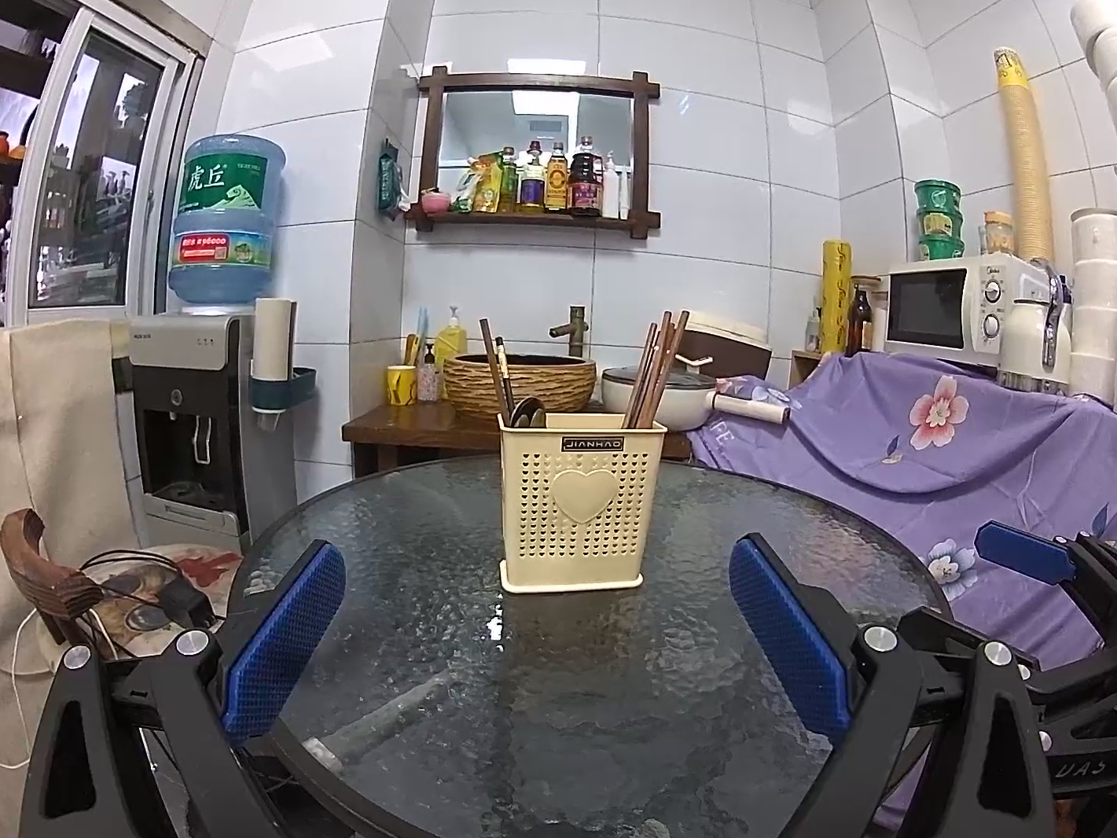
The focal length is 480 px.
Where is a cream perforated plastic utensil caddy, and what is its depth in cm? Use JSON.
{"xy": [580, 481], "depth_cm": 40.5}
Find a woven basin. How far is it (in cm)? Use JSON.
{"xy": [563, 381], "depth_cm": 109.8}
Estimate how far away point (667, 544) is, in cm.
53.0
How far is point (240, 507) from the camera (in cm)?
88.0
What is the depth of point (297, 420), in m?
1.118
